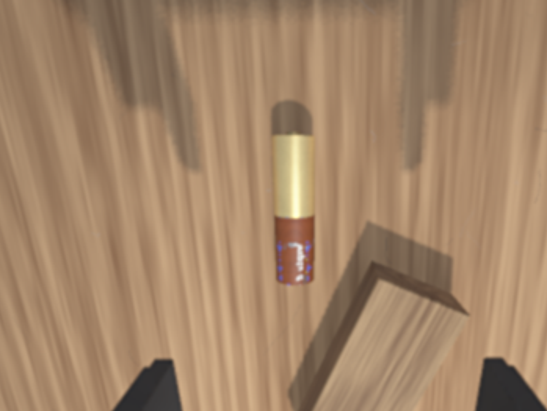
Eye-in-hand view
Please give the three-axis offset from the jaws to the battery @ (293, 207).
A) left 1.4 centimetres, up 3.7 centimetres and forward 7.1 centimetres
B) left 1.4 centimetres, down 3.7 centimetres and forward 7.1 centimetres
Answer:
A) left 1.4 centimetres, up 3.7 centimetres and forward 7.1 centimetres
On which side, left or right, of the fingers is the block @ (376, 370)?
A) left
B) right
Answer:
B) right
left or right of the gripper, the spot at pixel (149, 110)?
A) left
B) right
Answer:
A) left
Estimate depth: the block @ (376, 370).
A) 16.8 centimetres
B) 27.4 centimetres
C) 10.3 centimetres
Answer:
A) 16.8 centimetres
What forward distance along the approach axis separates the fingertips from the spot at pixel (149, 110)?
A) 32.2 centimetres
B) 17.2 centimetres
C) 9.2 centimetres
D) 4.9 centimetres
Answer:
C) 9.2 centimetres
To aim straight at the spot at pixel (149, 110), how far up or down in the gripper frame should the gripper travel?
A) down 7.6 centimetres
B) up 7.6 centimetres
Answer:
B) up 7.6 centimetres
